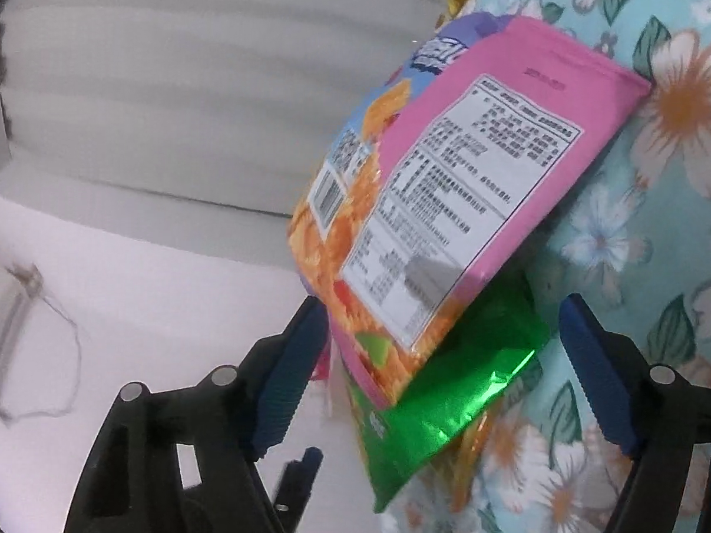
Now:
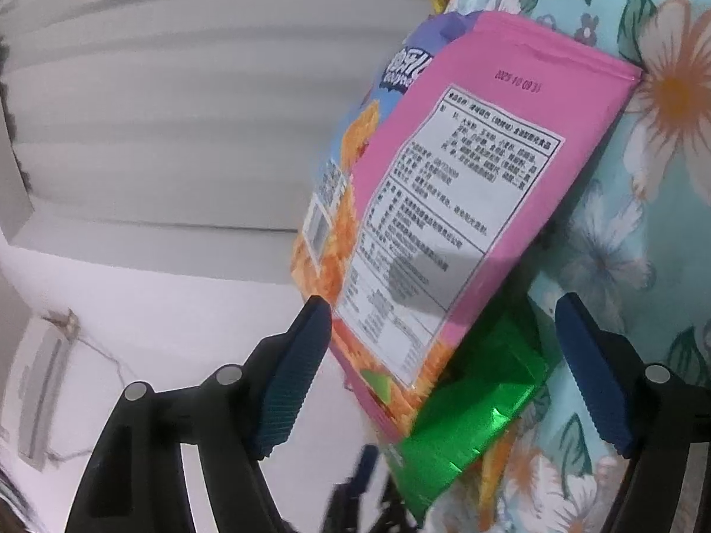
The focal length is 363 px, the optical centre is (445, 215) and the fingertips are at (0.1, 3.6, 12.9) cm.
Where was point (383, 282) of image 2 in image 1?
[399, 243]
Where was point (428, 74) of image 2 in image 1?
[462, 61]
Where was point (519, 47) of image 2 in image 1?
[546, 52]
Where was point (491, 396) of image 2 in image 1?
[490, 362]
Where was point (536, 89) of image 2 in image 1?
[561, 87]
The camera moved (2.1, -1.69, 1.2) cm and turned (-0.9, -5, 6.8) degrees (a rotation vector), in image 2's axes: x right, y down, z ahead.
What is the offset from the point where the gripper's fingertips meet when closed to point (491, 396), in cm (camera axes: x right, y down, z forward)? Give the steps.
Same point in image 1: (490, 362)
Lens distortion: significant, but it mostly cancels in the depth
Corrected for the turn = (490, 362) rotated by (0.9, 5, -6.8) degrees = (539, 350)
Disparity in x = 539 − 491 = 48 px
Pixels from centre = 539 − 445 = 94 px
Depth = (focal length × move right − pixels from centre × move ahead) / disparity = (363 × 2.1 − 94 × 1.2) / 48 = (762.3 − 112.8) / 48 = 649.5 / 48 = 13.5 cm
Right of the camera ≈ 1.9 cm
Down from the camera ≈ 7.4 cm
From the fingertips = (right, down, depth) − fingertips = (1.9, 7.4, 13.5) − (0.1, 3.6, 12.9) = (1.8, 3.8, 0.6) cm
Between the fingers? no
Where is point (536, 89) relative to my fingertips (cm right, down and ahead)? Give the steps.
Same point in image 1: (561, 87)
Lens distortion: too large to triangulate
Depth by eye ≈ 11.7 cm
Right of the camera ≈ 3.1 cm
Down from the camera ≈ -4.3 cm
From the fingertips = (right, down, depth) − fingertips = (3.1, -4.3, 11.7) − (0.1, 3.6, 12.9) = (3.0, -7.9, -1.2) cm
Between the fingers? no
